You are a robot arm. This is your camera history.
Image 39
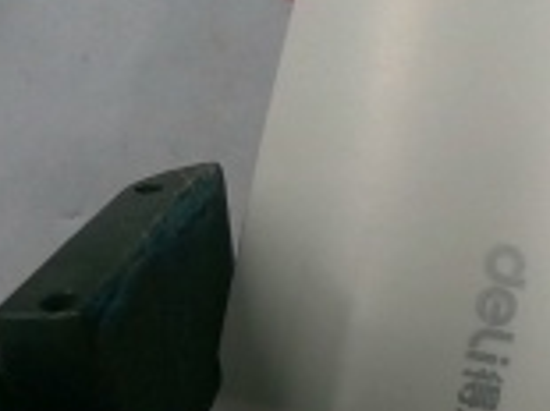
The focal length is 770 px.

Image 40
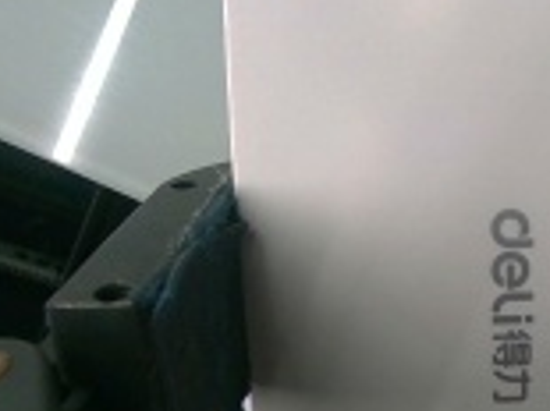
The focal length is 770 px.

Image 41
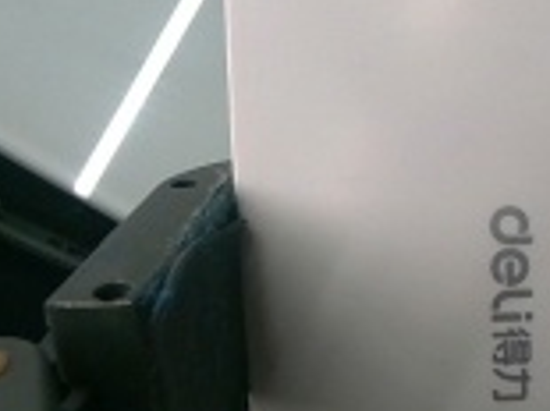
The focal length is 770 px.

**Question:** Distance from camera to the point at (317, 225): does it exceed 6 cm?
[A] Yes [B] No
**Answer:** [A] Yes

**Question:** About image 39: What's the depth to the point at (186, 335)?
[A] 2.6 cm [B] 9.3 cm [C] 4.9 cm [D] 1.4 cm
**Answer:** [B] 9.3 cm

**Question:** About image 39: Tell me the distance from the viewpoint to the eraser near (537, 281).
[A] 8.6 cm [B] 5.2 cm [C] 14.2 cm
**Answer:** [A] 8.6 cm

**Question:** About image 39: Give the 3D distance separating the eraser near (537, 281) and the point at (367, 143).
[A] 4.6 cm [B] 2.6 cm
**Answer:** [B] 2.6 cm

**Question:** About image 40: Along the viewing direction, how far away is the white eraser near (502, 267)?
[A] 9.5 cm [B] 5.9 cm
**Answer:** [A] 9.5 cm

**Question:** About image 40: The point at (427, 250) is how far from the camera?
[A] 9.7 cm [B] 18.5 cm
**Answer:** [A] 9.7 cm

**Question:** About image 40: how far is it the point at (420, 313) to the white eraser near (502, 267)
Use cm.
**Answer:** 1.2 cm

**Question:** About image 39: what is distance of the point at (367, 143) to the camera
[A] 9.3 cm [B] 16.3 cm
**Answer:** [A] 9.3 cm

